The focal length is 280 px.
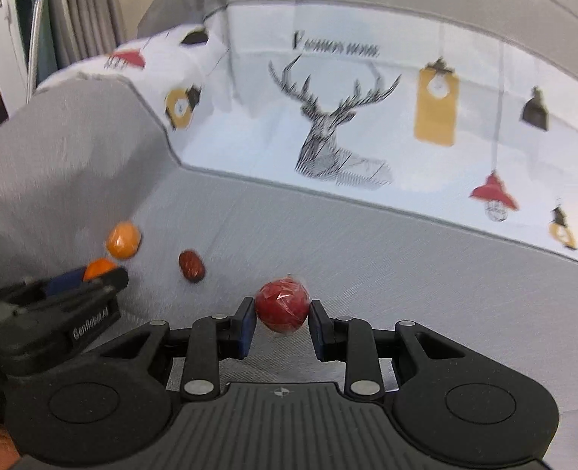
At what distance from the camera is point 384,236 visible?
280 millimetres

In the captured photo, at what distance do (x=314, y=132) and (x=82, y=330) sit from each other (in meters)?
0.357

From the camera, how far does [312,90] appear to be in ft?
1.234

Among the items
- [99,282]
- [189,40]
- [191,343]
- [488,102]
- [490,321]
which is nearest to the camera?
[191,343]

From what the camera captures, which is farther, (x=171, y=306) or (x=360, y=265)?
(x=360, y=265)

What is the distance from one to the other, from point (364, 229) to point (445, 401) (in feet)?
0.810

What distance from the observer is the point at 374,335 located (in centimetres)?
9.1

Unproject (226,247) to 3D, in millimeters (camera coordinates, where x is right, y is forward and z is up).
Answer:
(-62, 273, -13)

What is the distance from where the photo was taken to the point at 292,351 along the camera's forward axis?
0.204m

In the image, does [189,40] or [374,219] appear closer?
[374,219]

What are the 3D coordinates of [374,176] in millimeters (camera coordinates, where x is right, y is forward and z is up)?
(107, 337, 73)

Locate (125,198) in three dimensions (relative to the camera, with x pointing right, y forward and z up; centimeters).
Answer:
(-18.2, 27.5, 4.2)

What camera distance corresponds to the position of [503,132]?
0.296 meters

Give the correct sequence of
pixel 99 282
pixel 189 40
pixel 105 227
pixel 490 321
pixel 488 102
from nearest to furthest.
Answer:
pixel 99 282
pixel 490 321
pixel 105 227
pixel 488 102
pixel 189 40

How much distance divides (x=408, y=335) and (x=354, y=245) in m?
0.194

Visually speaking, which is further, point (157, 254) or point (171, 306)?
point (157, 254)

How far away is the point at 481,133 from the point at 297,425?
1.373ft

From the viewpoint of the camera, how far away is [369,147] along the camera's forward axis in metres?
0.357

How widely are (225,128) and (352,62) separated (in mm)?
214

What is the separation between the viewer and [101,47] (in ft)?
1.785

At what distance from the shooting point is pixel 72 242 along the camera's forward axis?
0.220 metres

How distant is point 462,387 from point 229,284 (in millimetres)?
217

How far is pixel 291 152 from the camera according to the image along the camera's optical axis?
1.209 ft
